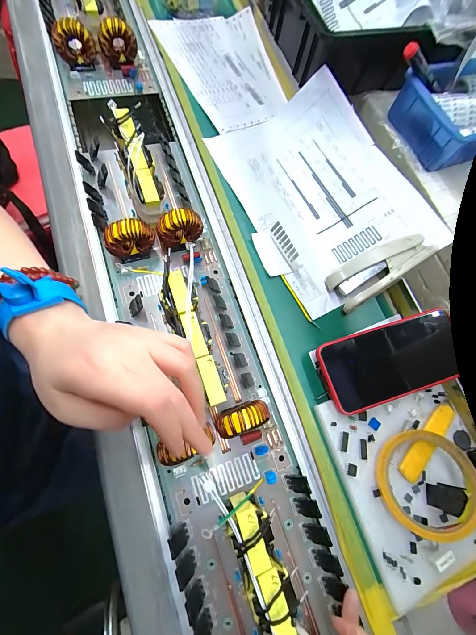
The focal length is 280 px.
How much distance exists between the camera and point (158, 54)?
44.7 centimetres

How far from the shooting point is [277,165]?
1.308ft

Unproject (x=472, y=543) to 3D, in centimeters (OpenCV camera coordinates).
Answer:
(23.4, 22.6, 27.8)

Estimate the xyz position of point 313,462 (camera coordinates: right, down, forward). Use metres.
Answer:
(0.077, 0.149, 0.285)

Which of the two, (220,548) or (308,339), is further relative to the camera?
(308,339)

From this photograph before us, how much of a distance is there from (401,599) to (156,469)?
25.2 centimetres

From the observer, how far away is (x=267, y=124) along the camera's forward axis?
1.368ft

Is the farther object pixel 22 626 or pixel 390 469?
pixel 22 626

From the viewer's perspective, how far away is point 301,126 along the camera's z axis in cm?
40.4

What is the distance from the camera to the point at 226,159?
395 millimetres

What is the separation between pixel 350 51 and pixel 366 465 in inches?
19.83

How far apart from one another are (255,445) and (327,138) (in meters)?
0.41

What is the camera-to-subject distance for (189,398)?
178 millimetres

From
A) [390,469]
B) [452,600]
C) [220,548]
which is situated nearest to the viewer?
[220,548]

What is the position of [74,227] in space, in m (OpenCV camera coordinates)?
(-0.190, -0.104, 0.323)

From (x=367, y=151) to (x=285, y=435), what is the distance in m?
0.38

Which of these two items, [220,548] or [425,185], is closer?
[220,548]

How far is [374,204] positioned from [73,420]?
397mm

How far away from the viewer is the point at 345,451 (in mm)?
281

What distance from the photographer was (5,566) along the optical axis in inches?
36.45

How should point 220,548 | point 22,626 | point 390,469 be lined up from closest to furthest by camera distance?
point 220,548 < point 390,469 < point 22,626

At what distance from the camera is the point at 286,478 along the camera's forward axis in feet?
0.94

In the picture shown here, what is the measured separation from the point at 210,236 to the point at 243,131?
181 millimetres
